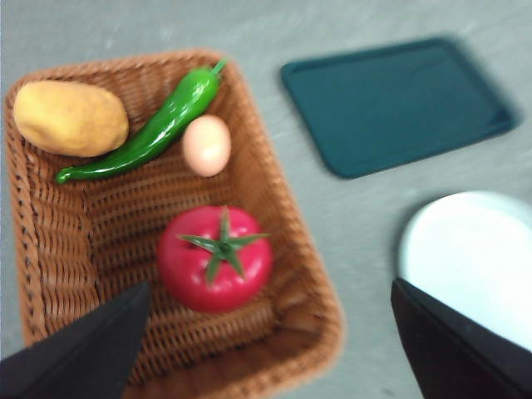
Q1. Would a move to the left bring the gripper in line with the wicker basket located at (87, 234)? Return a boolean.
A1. true

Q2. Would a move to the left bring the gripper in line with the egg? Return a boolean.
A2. true

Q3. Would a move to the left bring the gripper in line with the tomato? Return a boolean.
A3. true

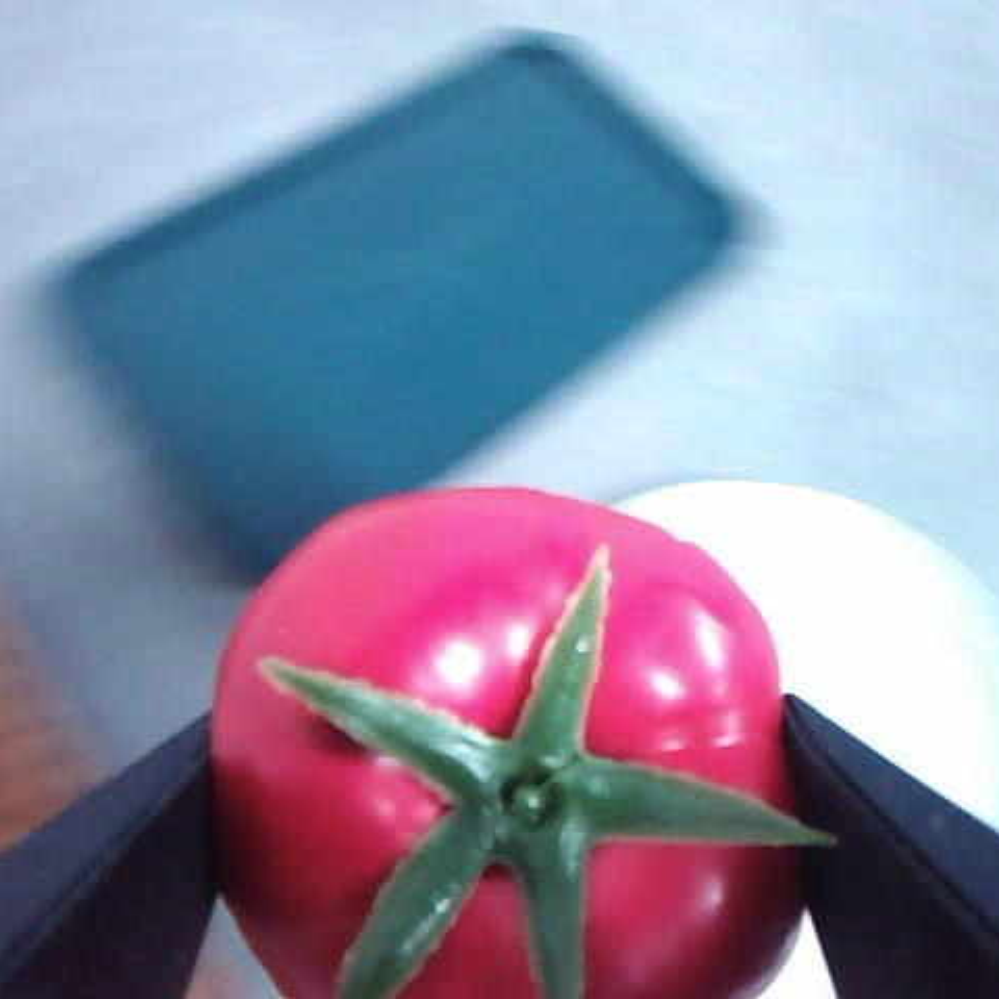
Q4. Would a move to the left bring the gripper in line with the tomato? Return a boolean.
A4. true

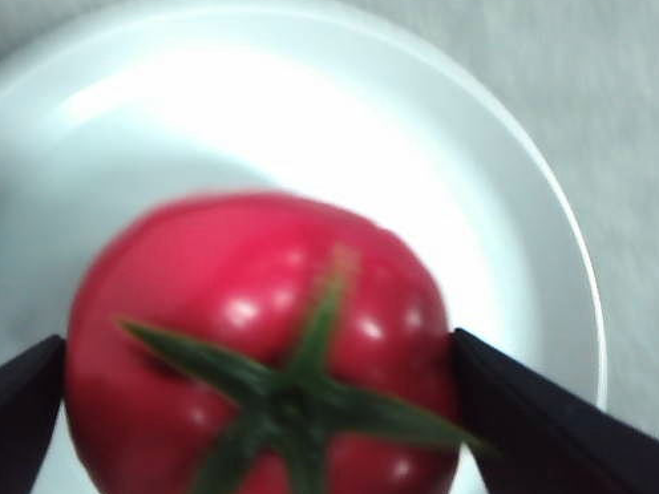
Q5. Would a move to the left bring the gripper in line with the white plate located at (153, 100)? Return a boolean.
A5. true

